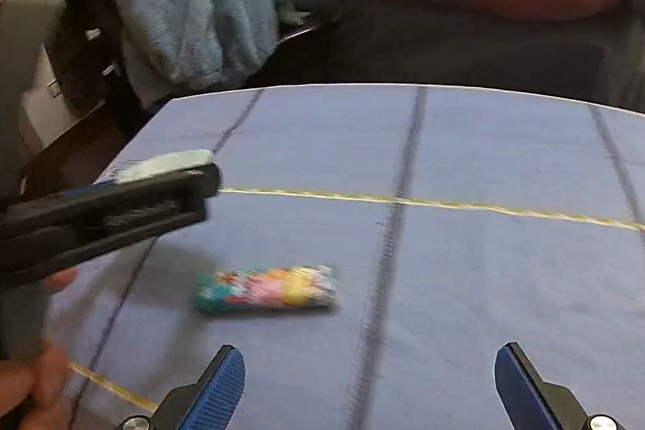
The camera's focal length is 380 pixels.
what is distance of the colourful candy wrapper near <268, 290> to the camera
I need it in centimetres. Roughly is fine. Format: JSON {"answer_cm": 19}
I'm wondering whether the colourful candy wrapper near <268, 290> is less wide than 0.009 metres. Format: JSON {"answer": false}
